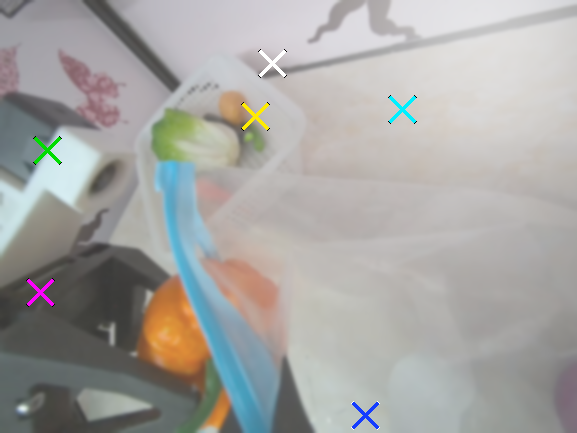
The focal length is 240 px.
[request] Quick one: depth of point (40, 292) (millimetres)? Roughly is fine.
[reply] about 101 millimetres
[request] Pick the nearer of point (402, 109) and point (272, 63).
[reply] point (402, 109)
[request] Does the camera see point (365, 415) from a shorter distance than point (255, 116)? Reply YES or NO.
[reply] YES
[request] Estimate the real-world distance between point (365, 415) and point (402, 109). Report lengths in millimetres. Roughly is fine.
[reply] about 356 millimetres
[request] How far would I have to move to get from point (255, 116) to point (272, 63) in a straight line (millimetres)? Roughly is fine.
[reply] about 190 millimetres
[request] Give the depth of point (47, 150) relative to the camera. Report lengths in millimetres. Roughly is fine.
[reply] about 85 millimetres
